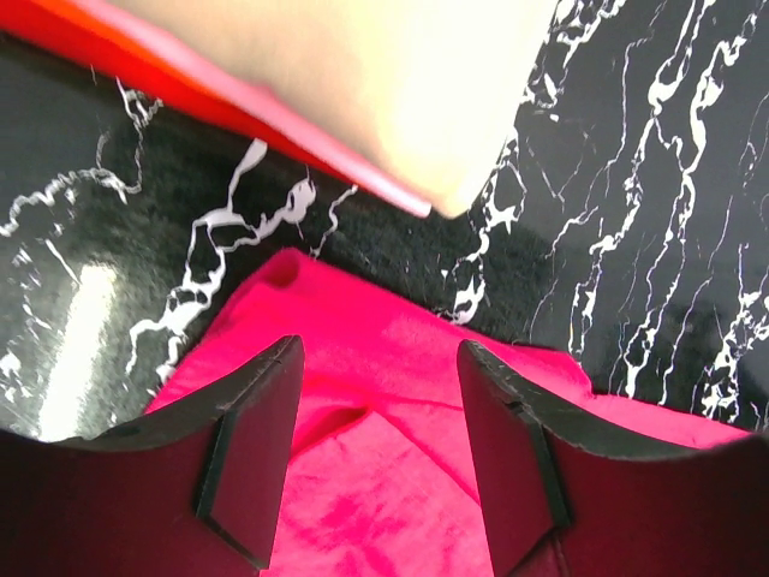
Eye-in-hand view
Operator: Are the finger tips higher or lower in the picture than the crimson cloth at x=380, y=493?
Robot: Higher.
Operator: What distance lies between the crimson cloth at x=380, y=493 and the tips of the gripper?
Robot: 12.9 centimeters.
